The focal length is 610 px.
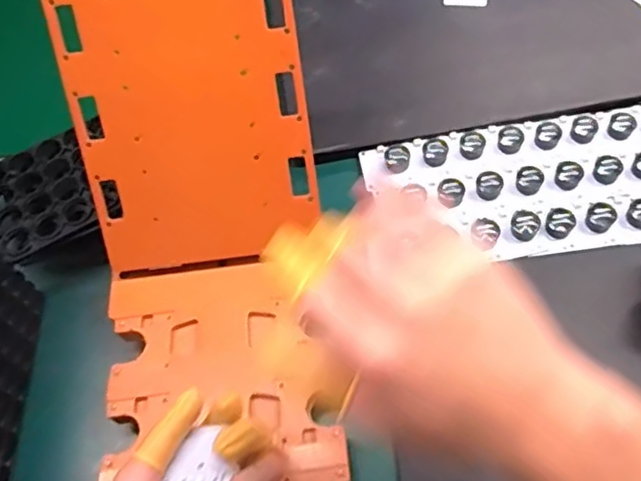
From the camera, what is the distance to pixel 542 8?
0.608 metres

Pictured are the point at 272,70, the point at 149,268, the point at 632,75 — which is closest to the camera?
the point at 272,70

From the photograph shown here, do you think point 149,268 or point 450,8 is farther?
point 450,8

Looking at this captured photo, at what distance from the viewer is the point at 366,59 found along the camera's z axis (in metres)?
0.599

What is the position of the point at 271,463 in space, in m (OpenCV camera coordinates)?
(-0.026, 0.123, 0.354)

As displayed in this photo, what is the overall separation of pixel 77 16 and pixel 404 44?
32.8 centimetres

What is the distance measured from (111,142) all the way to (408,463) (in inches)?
11.87

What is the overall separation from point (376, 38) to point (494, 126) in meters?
0.160

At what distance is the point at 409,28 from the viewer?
61.4 centimetres

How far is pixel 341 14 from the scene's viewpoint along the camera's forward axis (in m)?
0.618

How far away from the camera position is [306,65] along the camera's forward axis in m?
0.588

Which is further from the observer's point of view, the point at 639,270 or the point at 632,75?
the point at 632,75

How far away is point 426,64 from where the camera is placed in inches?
23.56

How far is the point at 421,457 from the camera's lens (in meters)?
0.423

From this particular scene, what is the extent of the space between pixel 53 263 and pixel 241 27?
278 millimetres

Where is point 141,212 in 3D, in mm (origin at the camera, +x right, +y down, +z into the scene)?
(-130, -22, 452)

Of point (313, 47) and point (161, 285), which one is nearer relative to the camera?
point (161, 285)

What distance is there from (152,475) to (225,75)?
0.250 m

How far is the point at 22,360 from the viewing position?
0.476 metres

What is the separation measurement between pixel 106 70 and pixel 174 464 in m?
0.254

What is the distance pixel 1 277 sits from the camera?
1.516 ft

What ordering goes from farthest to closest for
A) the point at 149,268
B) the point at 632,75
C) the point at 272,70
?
the point at 632,75 → the point at 149,268 → the point at 272,70

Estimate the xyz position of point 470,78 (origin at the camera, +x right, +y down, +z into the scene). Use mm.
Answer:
(151, -163, 593)
